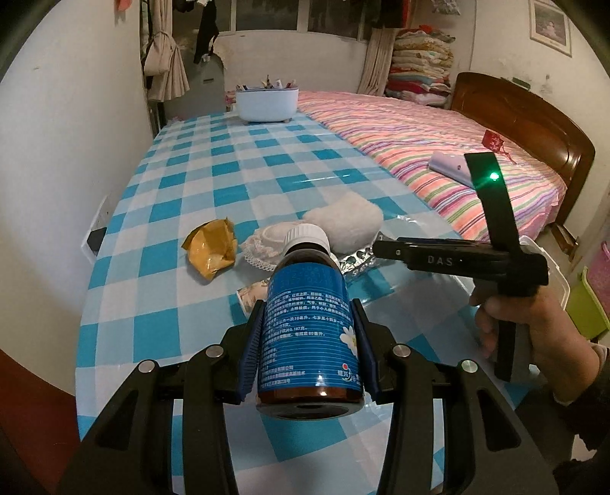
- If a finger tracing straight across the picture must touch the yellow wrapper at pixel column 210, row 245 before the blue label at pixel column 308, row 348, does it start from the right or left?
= left
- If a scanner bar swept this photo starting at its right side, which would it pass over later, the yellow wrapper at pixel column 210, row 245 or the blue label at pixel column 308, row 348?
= the yellow wrapper
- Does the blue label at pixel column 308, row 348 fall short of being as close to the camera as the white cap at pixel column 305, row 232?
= no
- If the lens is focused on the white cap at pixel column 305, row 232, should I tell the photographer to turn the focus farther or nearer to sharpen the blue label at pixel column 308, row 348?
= nearer
